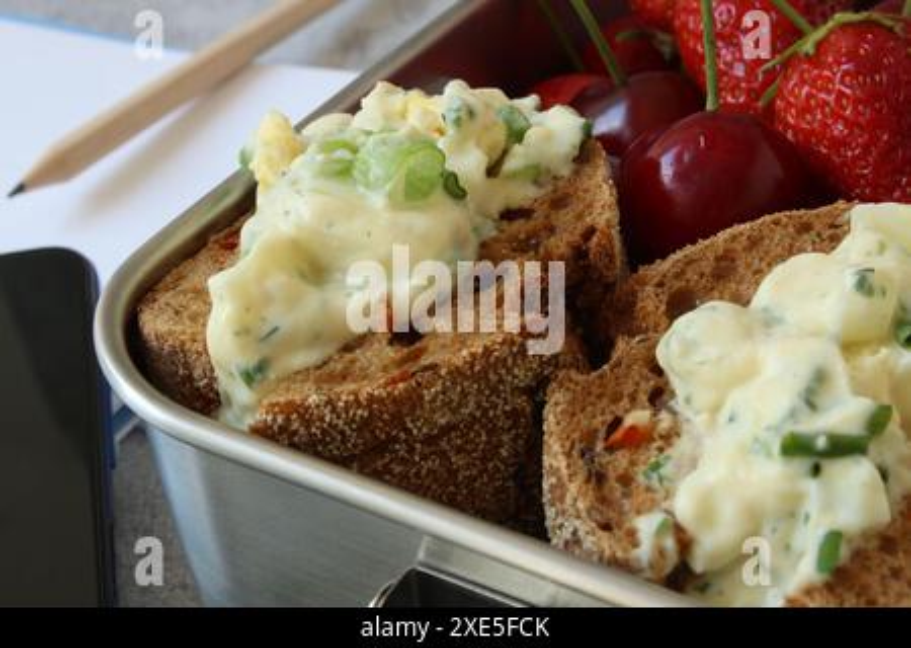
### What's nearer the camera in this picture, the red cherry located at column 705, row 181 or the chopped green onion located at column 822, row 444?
The chopped green onion.

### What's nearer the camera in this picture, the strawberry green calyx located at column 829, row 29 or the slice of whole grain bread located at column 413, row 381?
The slice of whole grain bread.

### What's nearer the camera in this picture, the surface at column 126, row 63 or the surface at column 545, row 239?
The surface at column 545, row 239.

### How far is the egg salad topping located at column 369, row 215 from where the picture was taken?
26.2 cm.

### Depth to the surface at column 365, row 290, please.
26.1 cm.

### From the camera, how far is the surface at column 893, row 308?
24.7 cm.

